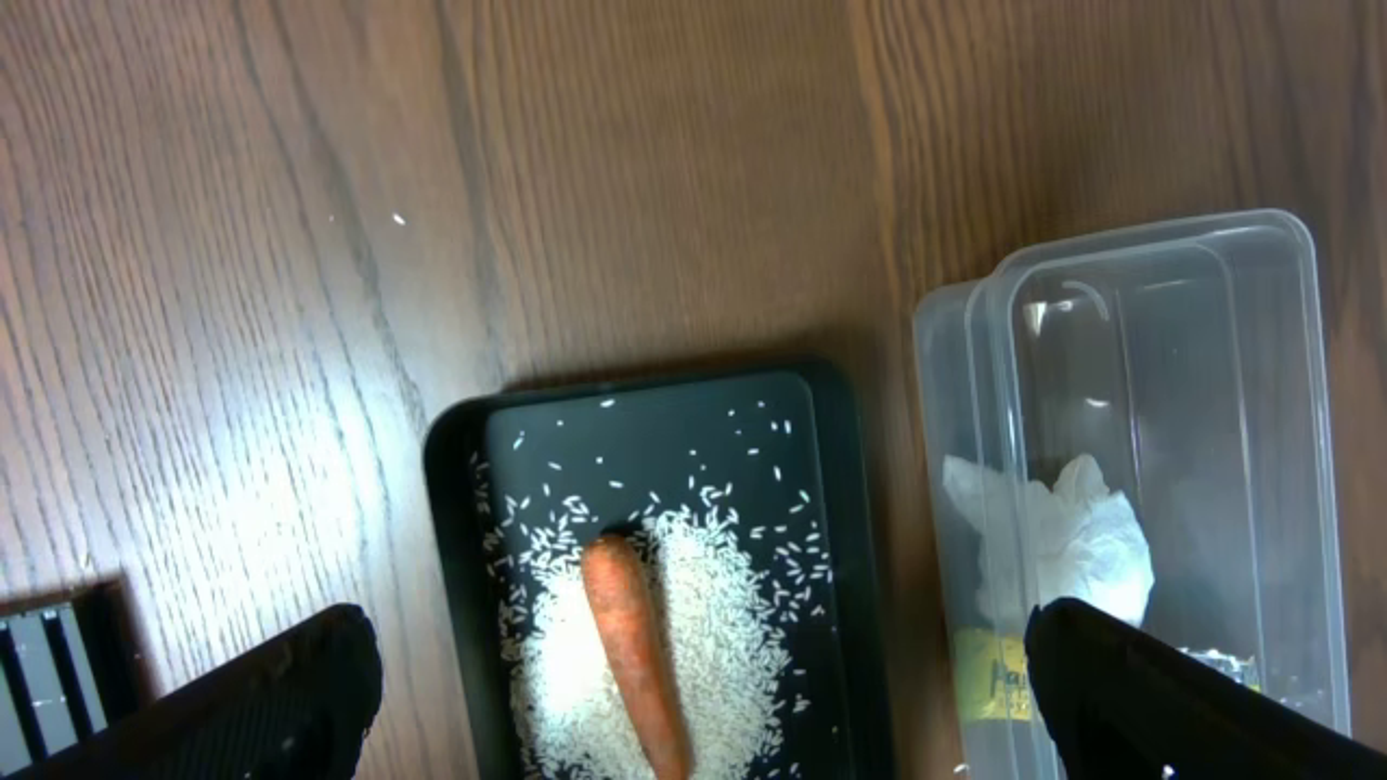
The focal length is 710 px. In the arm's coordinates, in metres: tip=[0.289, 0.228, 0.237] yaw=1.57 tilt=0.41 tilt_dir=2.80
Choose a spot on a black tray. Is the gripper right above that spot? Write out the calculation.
Black tray: at (662, 419)
Where the gripper would land: (623, 423)
Offset right in the picture: about 0.019 m
Offset up in the picture: about 0.002 m
Picture right, in the arm's axes = (cos(yaw), sin(yaw)) = (cos(1.57), sin(1.57)) = (0.001, 1.000)
Picture up, in the arm's axes = (-sin(yaw), cos(yaw)) = (-1.000, 0.001)
Move = offset right * picture right + offset up * picture up = 0.019 * (0.001, 1.000) + 0.002 * (-1.000, 0.001) = (-0.002, 0.019) m
New position = tip + move = (0.289, 0.228) + (-0.002, 0.019) = (0.287, 0.247) m
Distance to move = sqrt((-0.002)^2 + 0.019^2) = 0.019 m
Lined up (within 0.02 m)? 0.019 < 0.02, so yes
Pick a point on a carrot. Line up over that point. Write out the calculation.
Carrot: at (614, 581)
Where the gripper would land: (623, 423)
Offset right in the picture: about -0.005 m
Offset up in the picture: about -0.069 m
Picture right, in the arm's axes = (cos(yaw), sin(yaw)) = (cos(1.57), sin(1.57)) = (0.001, 1.000)
Picture up, in the arm's axes = (-sin(yaw), cos(yaw)) = (-1.000, 0.001)
Move = offset right * picture right + offset up * picture up = -0.005 * (0.001, 1.000) + (-0.069) * (-1.000, 0.001) = (0.069, -0.005) m
New position = tip + move = (0.289, 0.228) + (0.069, -0.005) = (0.358, 0.223) m
Distance to move = sqrt(0.069^2 + (-0.005)^2) = 0.069 m
Lined up to begin with (within 0.02 m)? 0.069 >= 0.02, so no
